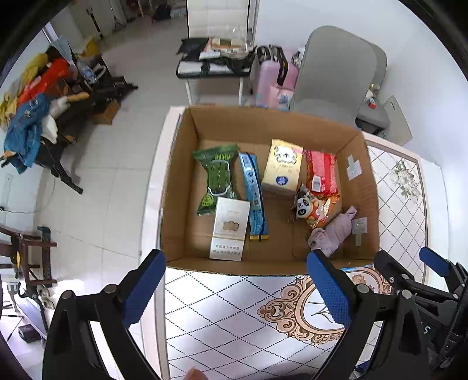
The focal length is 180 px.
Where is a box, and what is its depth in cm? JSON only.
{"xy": [178, 187], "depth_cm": 27.8}
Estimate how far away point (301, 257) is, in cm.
31.4
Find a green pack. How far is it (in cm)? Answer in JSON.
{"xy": [218, 175], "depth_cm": 30.0}
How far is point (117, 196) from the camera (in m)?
1.074
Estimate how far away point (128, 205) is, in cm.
106.3
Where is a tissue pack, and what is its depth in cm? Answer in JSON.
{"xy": [282, 165], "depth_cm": 31.0}
